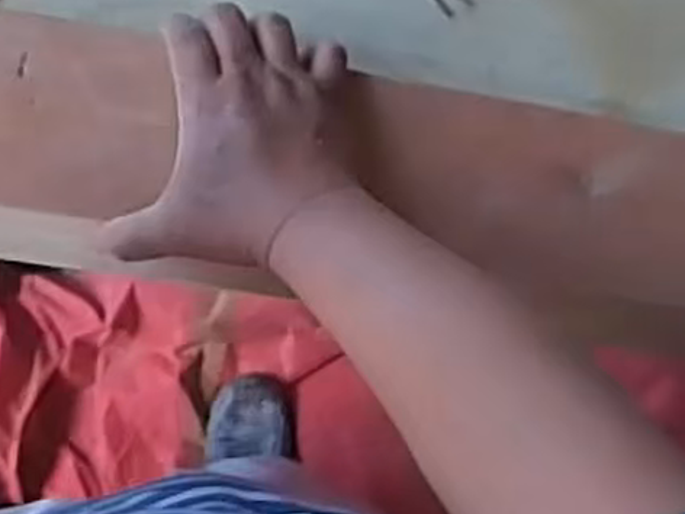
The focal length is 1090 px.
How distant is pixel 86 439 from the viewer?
1.31 metres

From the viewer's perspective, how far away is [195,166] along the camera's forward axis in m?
0.54

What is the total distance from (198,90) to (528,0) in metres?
0.23

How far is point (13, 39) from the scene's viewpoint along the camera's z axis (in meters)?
0.56

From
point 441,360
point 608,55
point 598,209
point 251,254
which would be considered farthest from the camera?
point 608,55

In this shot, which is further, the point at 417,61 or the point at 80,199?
the point at 417,61

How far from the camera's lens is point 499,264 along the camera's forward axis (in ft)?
2.03

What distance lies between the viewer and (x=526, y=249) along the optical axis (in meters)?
0.62

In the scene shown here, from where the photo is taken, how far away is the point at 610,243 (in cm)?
62.1

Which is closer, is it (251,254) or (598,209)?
(251,254)

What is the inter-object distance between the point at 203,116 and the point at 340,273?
11.2cm

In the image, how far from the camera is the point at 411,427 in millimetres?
459

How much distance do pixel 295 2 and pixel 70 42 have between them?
5.35 inches

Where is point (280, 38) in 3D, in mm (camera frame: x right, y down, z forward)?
(-33, -116, 574)

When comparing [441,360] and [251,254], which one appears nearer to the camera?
[441,360]

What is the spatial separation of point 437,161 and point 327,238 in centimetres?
12.3

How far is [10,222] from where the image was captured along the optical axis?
0.56 m

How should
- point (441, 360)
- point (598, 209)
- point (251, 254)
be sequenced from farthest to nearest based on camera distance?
point (598, 209) → point (251, 254) → point (441, 360)

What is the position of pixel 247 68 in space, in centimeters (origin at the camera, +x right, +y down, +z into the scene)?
(-4.8, -9.6, 55.4)

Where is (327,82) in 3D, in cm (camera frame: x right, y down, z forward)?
(-0.8, -9.2, 57.1)

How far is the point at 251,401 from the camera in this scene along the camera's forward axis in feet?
4.39

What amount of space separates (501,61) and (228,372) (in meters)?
0.80

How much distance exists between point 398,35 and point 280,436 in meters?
0.80
